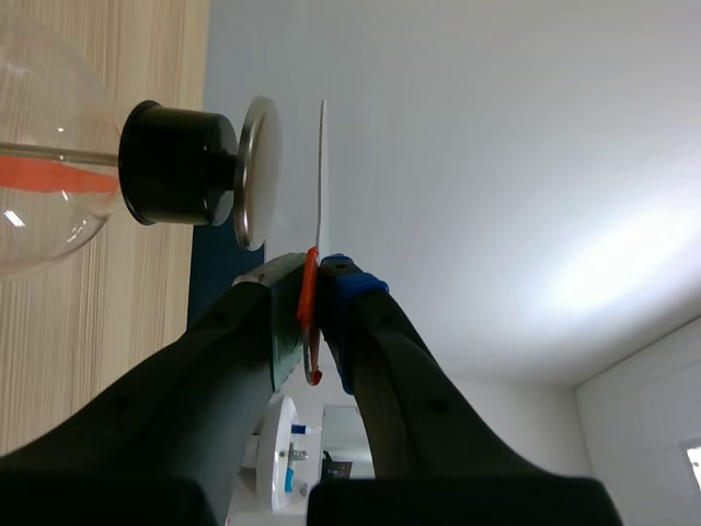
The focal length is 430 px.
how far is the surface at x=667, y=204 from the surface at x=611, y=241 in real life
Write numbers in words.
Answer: Twenty-two centimetres
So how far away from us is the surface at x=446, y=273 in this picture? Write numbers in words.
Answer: One hundred seventy-six centimetres
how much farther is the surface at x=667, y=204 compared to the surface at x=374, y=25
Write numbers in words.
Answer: Forty-three centimetres
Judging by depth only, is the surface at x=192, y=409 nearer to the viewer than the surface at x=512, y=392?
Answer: Yep
